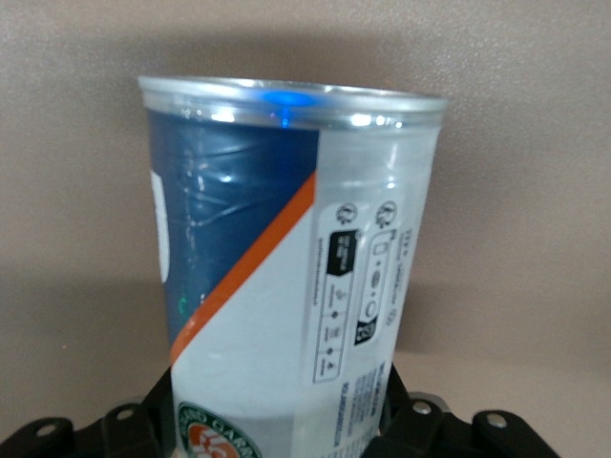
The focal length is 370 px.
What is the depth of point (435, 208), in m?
0.144
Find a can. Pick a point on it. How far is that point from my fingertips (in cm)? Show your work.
Where the fingertips would meet: at (283, 364), depth ~ 16.4 cm
Can: at (291, 185), depth ~ 8.1 cm
Ahead = object depth - fingertip depth = 8.1 - 16.4 = -8.3 cm
Right of the fingertips ~ 0.7 cm
Down from the fingertips ~ -7.0 cm
Total distance = sqrt(ahead**2 + right**2 + down**2) = sqrt((-8.3)**2 + 0.7**2 + (-7.0)**2) = 10.9 cm
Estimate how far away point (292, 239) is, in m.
0.086
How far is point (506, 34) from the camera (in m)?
0.119
